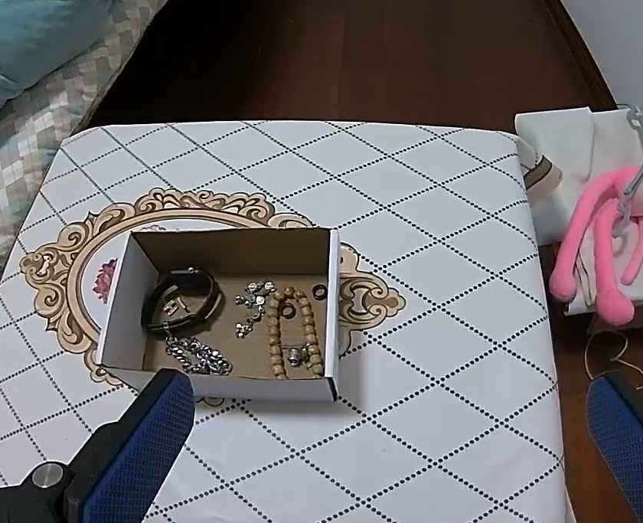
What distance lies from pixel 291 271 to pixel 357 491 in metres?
0.20

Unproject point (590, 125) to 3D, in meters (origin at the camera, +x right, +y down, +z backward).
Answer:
(0.514, -0.262, -0.778)

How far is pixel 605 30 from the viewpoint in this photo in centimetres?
99.6

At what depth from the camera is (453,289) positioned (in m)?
0.41

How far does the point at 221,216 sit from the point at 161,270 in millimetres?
83

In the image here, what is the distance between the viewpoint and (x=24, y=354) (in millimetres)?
406

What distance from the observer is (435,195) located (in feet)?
1.51

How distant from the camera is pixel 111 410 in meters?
0.38

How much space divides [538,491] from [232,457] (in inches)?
9.58

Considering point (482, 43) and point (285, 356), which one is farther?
point (482, 43)

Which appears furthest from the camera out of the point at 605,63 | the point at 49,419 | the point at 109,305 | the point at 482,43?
the point at 482,43

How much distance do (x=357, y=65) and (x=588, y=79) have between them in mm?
686

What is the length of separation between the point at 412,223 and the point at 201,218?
210 mm

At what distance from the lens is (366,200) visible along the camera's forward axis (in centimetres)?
46.3

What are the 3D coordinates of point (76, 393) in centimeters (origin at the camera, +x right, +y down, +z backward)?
(-23.0, 12.2, -38.5)

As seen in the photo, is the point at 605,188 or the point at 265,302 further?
the point at 605,188

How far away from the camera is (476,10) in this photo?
4.538 feet

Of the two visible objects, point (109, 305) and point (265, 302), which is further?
point (265, 302)

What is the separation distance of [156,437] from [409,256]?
0.36m

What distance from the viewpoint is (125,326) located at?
14.42 inches

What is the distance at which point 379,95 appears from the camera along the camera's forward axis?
1.18 meters

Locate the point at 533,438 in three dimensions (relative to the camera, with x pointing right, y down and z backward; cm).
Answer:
(16.5, 14.5, -33.3)

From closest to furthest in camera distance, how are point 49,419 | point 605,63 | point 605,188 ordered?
point 49,419
point 605,188
point 605,63
